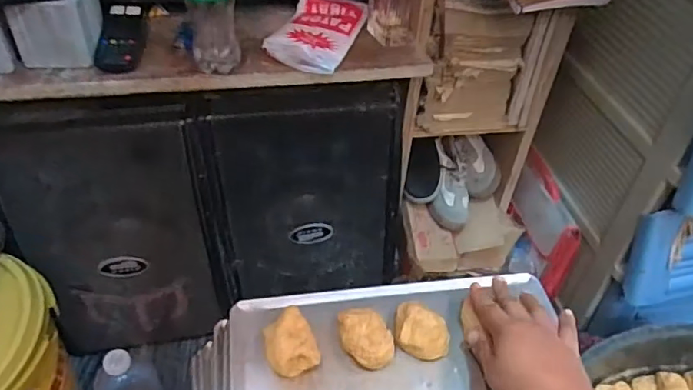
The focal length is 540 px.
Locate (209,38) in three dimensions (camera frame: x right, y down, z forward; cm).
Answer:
(-15.7, -17.9, 62.3)

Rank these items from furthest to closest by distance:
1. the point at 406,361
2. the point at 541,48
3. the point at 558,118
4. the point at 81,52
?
the point at 558,118
the point at 541,48
the point at 81,52
the point at 406,361

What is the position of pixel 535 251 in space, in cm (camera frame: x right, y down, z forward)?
(35.3, 10.6, 98.7)

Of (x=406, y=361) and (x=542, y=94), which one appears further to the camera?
(x=542, y=94)

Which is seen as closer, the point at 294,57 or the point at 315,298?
the point at 315,298

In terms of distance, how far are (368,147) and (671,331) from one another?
20.83 inches

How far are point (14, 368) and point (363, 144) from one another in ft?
1.684

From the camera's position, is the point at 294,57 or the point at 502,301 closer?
the point at 502,301

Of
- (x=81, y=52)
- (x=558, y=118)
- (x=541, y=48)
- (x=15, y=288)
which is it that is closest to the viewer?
(x=81, y=52)

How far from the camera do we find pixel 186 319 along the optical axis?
917 mm

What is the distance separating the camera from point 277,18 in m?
0.759

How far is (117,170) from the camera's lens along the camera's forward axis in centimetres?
73.6

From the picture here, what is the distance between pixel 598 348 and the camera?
777 mm

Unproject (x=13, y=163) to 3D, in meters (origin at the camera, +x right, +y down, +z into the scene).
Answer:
(-0.419, -0.039, 0.687)

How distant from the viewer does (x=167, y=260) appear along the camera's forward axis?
82.5 centimetres

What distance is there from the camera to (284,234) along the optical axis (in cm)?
85.2

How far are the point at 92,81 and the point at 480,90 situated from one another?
527mm

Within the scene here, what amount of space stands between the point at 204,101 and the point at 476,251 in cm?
54.7

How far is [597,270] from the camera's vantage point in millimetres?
889

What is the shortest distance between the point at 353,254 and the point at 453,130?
0.263 meters

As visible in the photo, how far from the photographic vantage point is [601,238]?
874 mm

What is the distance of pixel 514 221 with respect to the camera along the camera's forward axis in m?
1.023

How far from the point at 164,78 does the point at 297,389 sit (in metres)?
0.381
